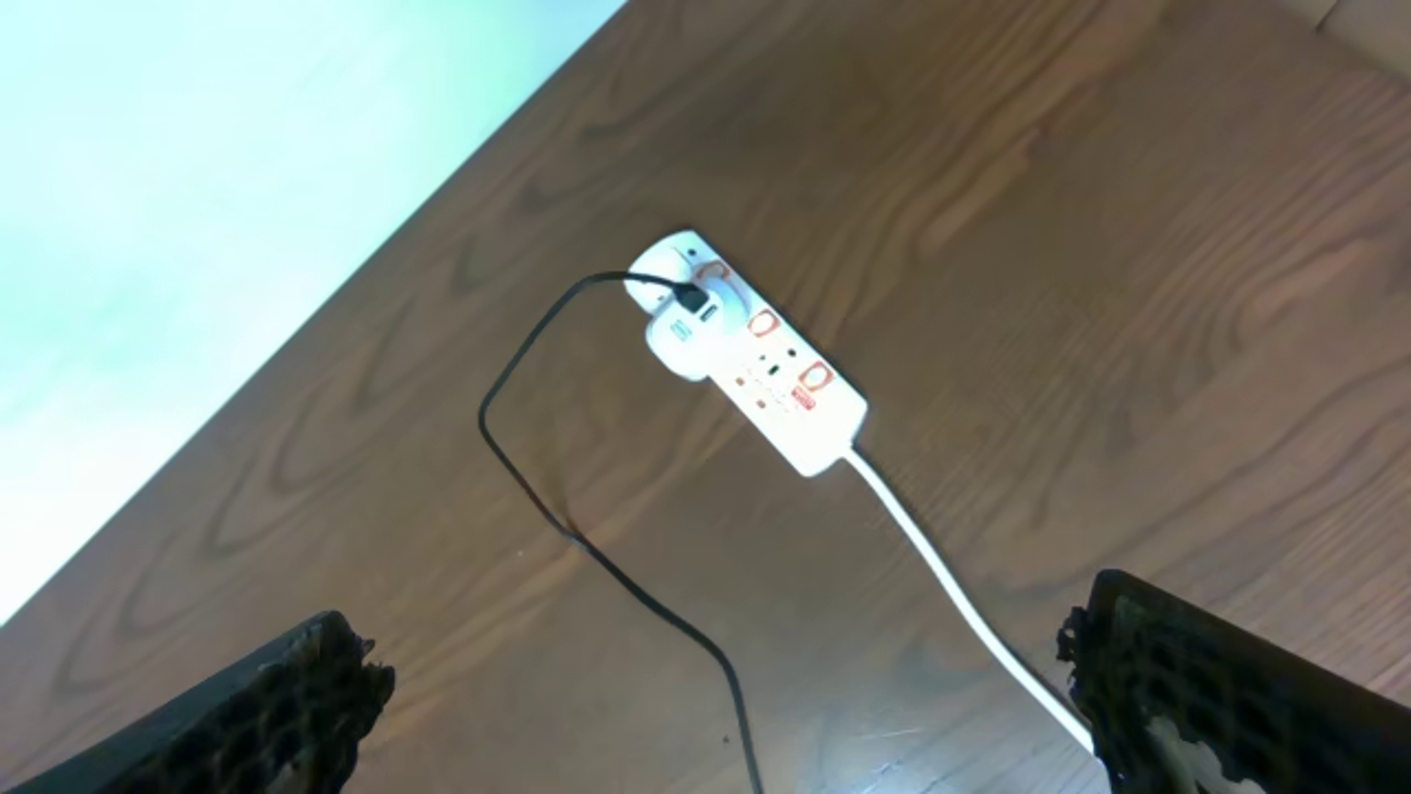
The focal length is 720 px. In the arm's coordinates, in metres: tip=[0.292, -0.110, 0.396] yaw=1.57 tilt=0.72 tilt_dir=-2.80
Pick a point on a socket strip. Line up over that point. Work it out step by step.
Socket strip: pixel (772, 373)
Going straight down, the gripper lands at: (875, 589)
Gap right in the picture ≈ -0.059 m
Gap up in the picture ≈ 0.143 m
Picture right, in the arm's axes = (cos(yaw), sin(yaw)) = (cos(1.57), sin(1.57)) = (0.001, 1.000)
Picture up, in the arm's axes = (-sin(yaw), cos(yaw)) = (-1.000, 0.001)
Move = gap right × picture right + gap up × picture up = -0.059 × (0.001, 1.000) + 0.143 × (-1.000, 0.001) = (-0.143, -0.059) m
New position = tip + move = (0.292, -0.110) + (-0.143, -0.059) = (0.149, -0.169) m
Distance to move = √((-0.143)² + (-0.059)²) = 0.155 m
Lined up before moving (within 0.02 m)? 0.155 ≥ 0.02, so no
